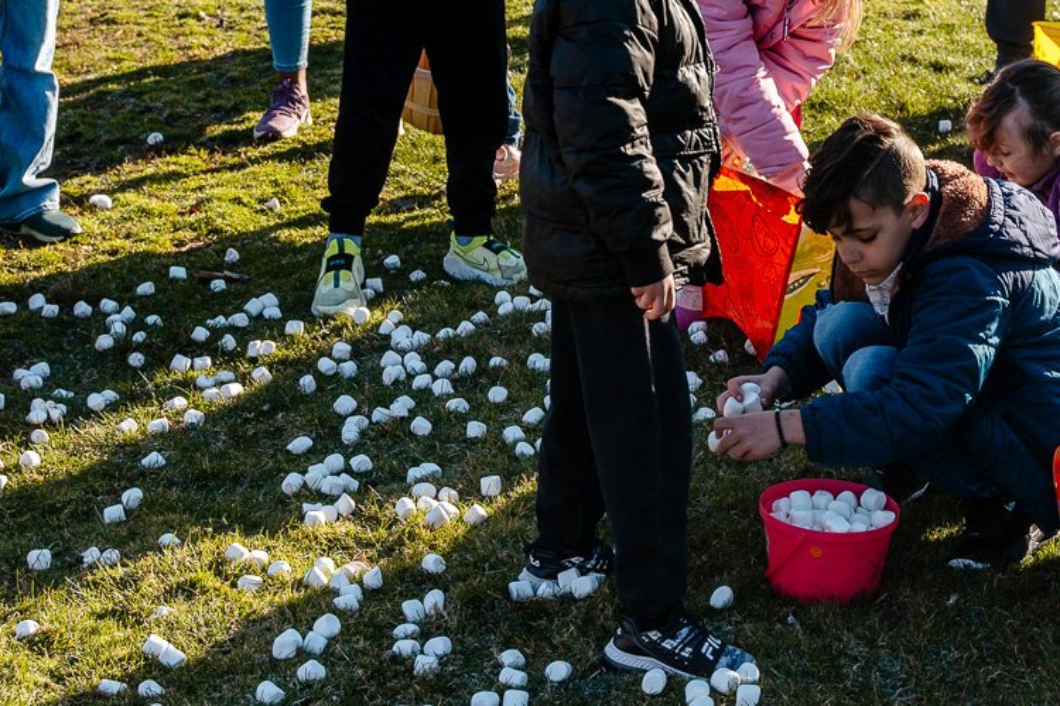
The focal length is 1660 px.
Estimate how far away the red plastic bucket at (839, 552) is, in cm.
379.7
